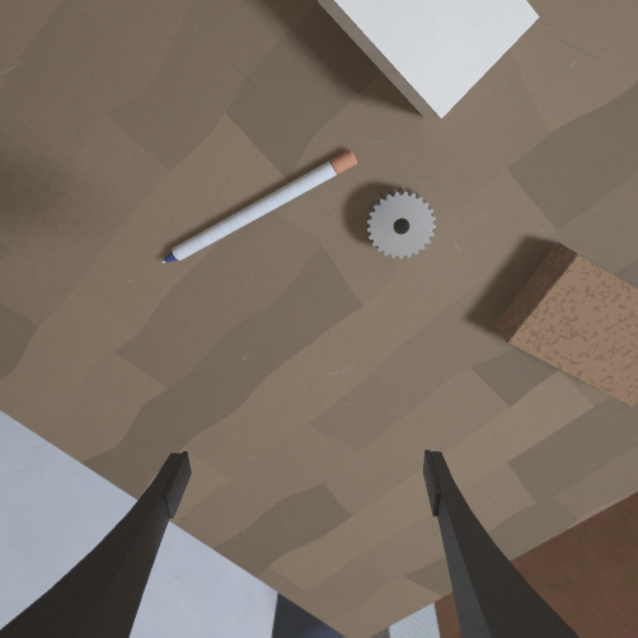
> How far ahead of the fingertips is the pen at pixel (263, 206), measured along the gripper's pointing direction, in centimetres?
about 17.0 cm
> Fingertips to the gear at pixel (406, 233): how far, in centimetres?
about 16.9 cm
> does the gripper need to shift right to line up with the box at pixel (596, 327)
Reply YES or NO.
YES
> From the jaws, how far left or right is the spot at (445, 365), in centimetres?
right 9.0 cm
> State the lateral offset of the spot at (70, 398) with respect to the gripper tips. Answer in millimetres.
left 207 mm
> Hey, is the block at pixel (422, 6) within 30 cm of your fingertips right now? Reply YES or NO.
YES
